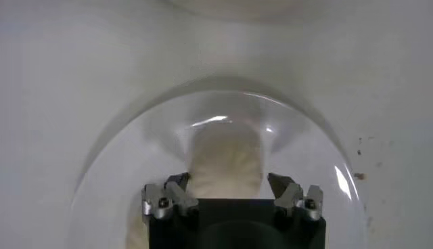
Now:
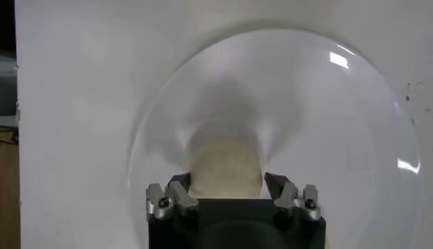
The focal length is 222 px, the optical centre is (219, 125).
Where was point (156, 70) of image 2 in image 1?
[104, 123]
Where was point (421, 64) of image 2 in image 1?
[374, 117]
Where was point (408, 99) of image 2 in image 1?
[359, 153]
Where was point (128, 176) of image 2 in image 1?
[70, 232]
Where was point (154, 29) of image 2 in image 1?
[104, 82]
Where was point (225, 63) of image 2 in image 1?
[171, 119]
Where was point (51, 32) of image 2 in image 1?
out of view
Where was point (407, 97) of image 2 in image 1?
[359, 152]
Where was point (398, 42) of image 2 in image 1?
[351, 95]
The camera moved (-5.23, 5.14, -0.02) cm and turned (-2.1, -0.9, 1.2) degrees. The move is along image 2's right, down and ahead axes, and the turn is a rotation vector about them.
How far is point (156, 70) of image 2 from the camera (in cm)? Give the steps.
Same point in image 1: (104, 123)
Lens distortion: small
With the camera's turn undone = (104, 123) rotated by (2.1, 0.9, -1.2) degrees = (108, 117)
Disparity in x = 108 - 156 = -48 px
Pixels from centre = 108 - 219 = -111 px
Depth = (focal length * move right - pixels from centre * move ahead) / disparity = (222 * (-5.23) - (-111) * (-0.02)) / (-48) = (-1161.06 - 2.22) / (-48) = -1163.28 / (-48) = 24.2 cm
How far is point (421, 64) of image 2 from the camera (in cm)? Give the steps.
Same point in image 1: (374, 117)
Lens distortion: small
With the camera's turn undone = (374, 117) rotated by (2.1, 0.9, -1.2) degrees = (379, 105)
Disparity in x = 379 - 421 = -42 px
Pixels from centre = 379 - 219 = 160 px
Depth = (focal length * move right - pixels from centre * move ahead) / disparity = (222 * (-5.23) - 160 * (-0.02)) / (-42) = (-1161.06 - (-3.2)) / (-42) = -1157.86 / (-42) = 27.6 cm
